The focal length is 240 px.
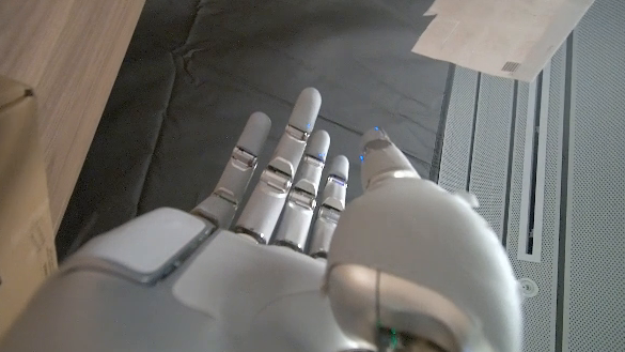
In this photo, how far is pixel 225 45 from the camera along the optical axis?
0.535 metres

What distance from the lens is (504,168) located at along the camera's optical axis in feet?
4.084

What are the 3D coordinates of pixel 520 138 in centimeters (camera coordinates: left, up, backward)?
(-105.8, 17.2, -125.4)

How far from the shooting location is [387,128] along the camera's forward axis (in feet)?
2.304

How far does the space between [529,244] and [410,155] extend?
801mm

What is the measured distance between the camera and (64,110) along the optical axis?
298mm

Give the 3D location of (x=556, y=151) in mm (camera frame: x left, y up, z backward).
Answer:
(-1113, 100, -1130)

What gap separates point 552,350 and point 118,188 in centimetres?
146.5

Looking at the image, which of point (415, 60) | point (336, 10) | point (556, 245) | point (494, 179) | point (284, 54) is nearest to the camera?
point (284, 54)

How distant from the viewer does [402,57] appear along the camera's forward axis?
75.6cm

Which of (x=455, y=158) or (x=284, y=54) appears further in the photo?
(x=455, y=158)

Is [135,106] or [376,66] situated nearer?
[135,106]

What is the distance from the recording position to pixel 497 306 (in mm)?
50

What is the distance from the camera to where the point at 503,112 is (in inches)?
53.81

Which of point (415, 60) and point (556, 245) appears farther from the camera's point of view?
point (556, 245)

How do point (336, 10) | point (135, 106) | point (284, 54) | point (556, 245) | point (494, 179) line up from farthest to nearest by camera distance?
point (494, 179) → point (556, 245) → point (336, 10) → point (284, 54) → point (135, 106)

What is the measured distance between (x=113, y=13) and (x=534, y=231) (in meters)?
1.519

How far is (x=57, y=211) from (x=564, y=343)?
1514mm

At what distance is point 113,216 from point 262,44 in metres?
0.450

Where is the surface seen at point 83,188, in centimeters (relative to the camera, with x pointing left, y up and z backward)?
(38.6, -2.1, -38.8)

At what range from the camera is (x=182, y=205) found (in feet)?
1.473

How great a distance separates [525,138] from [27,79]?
1.689 meters

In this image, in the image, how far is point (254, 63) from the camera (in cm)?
55.3
